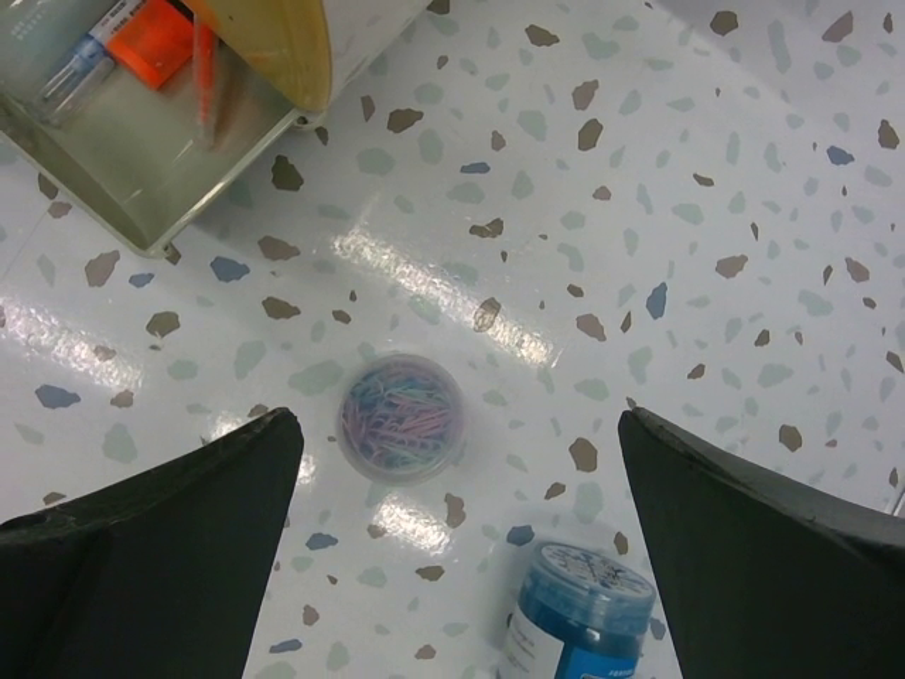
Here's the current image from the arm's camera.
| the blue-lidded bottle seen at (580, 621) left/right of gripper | right |
